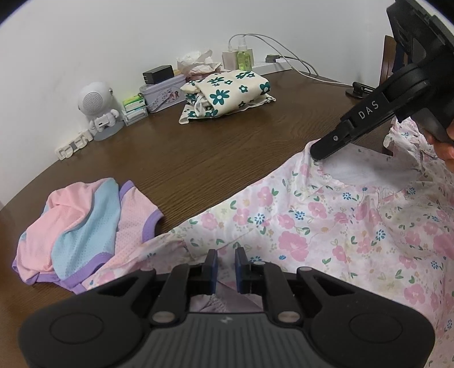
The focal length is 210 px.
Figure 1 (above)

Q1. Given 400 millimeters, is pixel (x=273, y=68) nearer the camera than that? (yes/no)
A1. No

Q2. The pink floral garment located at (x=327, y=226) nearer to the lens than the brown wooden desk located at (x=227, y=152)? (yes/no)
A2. Yes

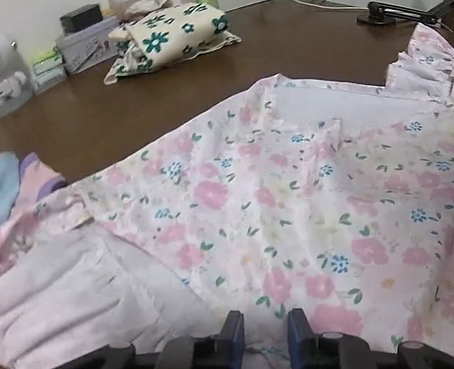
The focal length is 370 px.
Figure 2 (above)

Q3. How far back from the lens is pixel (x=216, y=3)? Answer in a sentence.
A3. In this image, the depth of pixel (x=216, y=3) is roughly 590 millimeters.

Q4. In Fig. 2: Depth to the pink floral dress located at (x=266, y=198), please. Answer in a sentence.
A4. The estimated depth of the pink floral dress located at (x=266, y=198) from the camera is 224 millimeters.

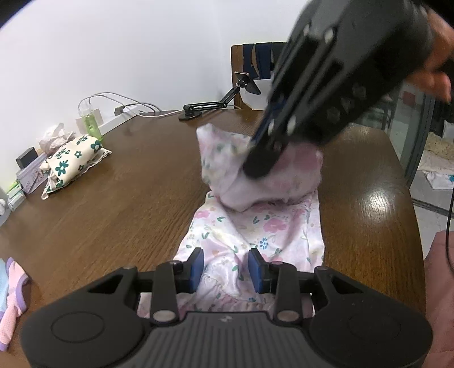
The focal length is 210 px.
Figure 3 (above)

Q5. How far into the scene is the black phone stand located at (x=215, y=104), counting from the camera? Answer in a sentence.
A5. The camera sees the black phone stand located at (x=215, y=104) at a depth of 514 millimeters.

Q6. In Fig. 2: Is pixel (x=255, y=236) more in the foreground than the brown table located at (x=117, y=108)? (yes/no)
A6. Yes

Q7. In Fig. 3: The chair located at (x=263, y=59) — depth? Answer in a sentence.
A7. The estimated depth of the chair located at (x=263, y=59) from the camera is 723 millimeters.

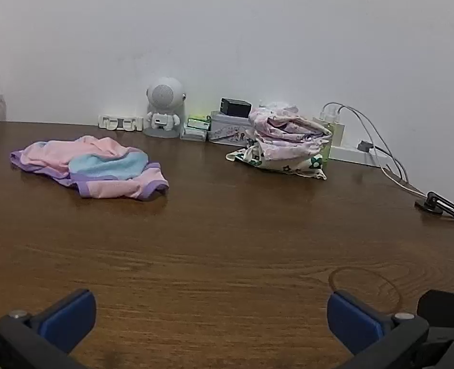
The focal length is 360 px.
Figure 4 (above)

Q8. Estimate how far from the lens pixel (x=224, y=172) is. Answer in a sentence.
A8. Seen from the camera, pixel (x=224, y=172) lies at a depth of 618 millimeters.

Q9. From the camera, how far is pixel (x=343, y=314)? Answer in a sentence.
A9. The depth at pixel (x=343, y=314) is 122 millimeters.

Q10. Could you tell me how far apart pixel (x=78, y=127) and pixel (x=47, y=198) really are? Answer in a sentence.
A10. Pixel (x=47, y=198) lies at a distance from pixel (x=78, y=127) of about 406 millimeters.

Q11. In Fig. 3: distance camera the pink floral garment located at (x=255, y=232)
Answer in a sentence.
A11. The photo places the pink floral garment located at (x=255, y=232) at a depth of 178 millimeters.

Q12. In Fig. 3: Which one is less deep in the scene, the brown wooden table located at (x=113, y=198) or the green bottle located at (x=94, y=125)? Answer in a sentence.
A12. Comparing the brown wooden table located at (x=113, y=198) and the green bottle located at (x=94, y=125), the smaller distance from the camera belongs to the brown wooden table.

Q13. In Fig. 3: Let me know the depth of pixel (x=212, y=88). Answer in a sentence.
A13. From the look of it, pixel (x=212, y=88) is 1003 millimeters from the camera.

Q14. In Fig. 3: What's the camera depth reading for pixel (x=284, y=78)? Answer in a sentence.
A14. Pixel (x=284, y=78) is at a depth of 120 millimeters.

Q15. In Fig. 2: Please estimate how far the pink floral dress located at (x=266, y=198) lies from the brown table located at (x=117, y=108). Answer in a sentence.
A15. Measured in 3D, the distance from the pink floral dress located at (x=266, y=198) to the brown table located at (x=117, y=108) is 236 millimeters.

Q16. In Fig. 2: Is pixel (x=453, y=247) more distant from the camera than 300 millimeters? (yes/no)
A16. No

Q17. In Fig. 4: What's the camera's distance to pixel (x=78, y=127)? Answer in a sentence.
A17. Pixel (x=78, y=127) is at a depth of 781 millimeters.

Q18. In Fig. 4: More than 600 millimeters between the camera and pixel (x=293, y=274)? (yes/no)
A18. No

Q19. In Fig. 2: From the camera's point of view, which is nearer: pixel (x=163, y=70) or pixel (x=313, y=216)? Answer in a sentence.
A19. Looking at pixel (x=163, y=70) and pixel (x=313, y=216), what sits nearer the lens is pixel (x=313, y=216).

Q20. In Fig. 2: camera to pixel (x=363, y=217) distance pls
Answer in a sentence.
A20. Looking through the camera, pixel (x=363, y=217) is about 193 millimeters away.

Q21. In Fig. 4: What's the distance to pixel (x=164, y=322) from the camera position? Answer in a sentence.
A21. Pixel (x=164, y=322) appears at a camera distance of 265 millimeters.

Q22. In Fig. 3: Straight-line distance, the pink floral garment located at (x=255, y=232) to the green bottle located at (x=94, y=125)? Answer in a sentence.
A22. distance from the pink floral garment located at (x=255, y=232) to the green bottle located at (x=94, y=125) is roughly 556 millimeters

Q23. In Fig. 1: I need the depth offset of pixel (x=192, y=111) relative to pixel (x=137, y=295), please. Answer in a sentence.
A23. Relative to the camera, pixel (x=192, y=111) is deeper than pixel (x=137, y=295) by 305 millimeters.

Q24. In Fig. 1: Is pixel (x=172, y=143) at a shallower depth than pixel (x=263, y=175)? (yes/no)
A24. No

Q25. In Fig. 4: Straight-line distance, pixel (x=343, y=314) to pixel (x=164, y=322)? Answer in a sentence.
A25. From pixel (x=343, y=314) to pixel (x=164, y=322) it is 181 millimeters.

